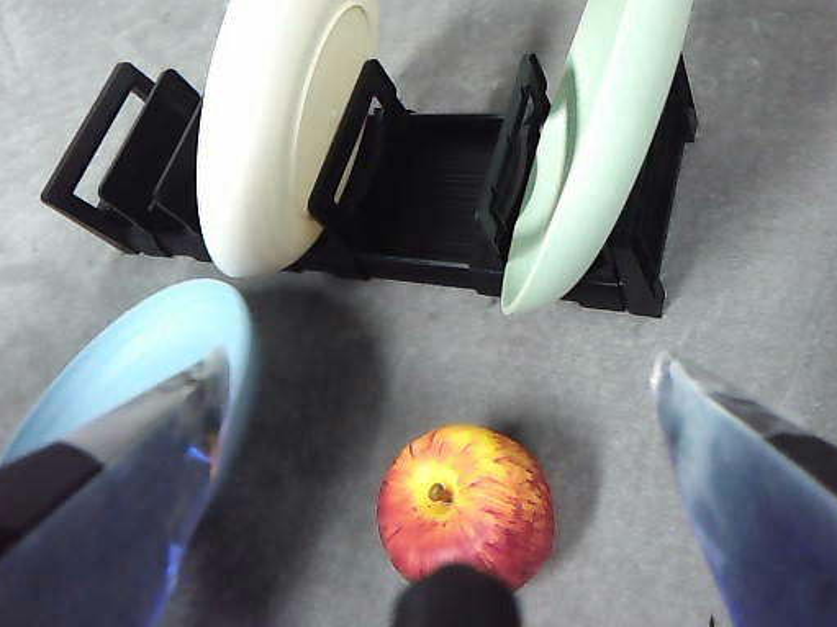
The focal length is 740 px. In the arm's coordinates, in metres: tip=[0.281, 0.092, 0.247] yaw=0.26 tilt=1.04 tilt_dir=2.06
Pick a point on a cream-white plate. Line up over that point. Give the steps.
Cream-white plate: at (287, 87)
Where the gripper would land: (640, 598)
Offset right in the picture ≈ -0.102 m
Offset up in the picture ≈ 0.185 m
Picture right, in the arm's axes = (cos(yaw), sin(yaw)) = (cos(0.26), sin(0.26)) = (0.966, 0.257)
Picture up, in the arm's axes = (-sin(yaw), cos(yaw)) = (-0.257, 0.966)
Move = offset right × picture right + offset up × picture up = -0.102 × (0.966, 0.257) + 0.185 × (-0.257, 0.966) = (-0.146, 0.152) m
Target = tip + move = (0.281, 0.092) + (-0.146, 0.152) = (0.135, 0.244) m
Distance to move = √((-0.146)² + 0.152²) = 0.211 m
Already lined up (within 0.02 m)? 0.211 ≥ 0.02, so no
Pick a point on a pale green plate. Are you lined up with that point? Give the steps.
Pale green plate: at (605, 87)
Where the gripper would land: (640, 598)
Offset right in the picture ≈ 0.034 m, ignoring height (the point only appears left of the landing spot because of the viewpoint)
Offset up in the picture ≈ 0.119 m
Picture right, in the arm's axes = (cos(yaw), sin(yaw)) = (cos(0.26), sin(0.26)) = (0.966, 0.257)
Picture up, in the arm's axes = (-sin(yaw), cos(yaw)) = (-0.257, 0.966)
Move = offset right × picture right + offset up × picture up = 0.034 × (0.966, 0.257) + 0.119 × (-0.257, 0.966) = (0.002, 0.124) m
Target = tip + move = (0.281, 0.092) + (0.002, 0.124) = (0.283, 0.216) m
Distance to move = √(0.002² + 0.124²) = 0.124 m
Lined up (within 0.02 m)? 0.124 ≥ 0.02, so no
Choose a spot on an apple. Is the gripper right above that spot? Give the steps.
Apple: at (466, 505)
Where the gripper would land: (640, 598)
Offset right in the picture ≈ -0.055 m
Offset up in the picture ≈ 0.027 m
Picture right, in the arm's axes = (cos(yaw), sin(yaw)) = (cos(0.26), sin(0.26)) = (0.966, 0.257)
Picture up, in the arm's axes = (-sin(yaw), cos(yaw)) = (-0.257, 0.966)
Move = offset right × picture right + offset up × picture up = -0.055 × (0.966, 0.257) + 0.027 × (-0.257, 0.966) = (-0.060, 0.012) m
Target = tip + move = (0.281, 0.092) + (-0.060, 0.012) = (0.221, 0.104) m
Distance to move = √((-0.060)² + 0.012²) = 0.061 m
Lined up (within 0.02 m)? 0.061 ≥ 0.02, so no
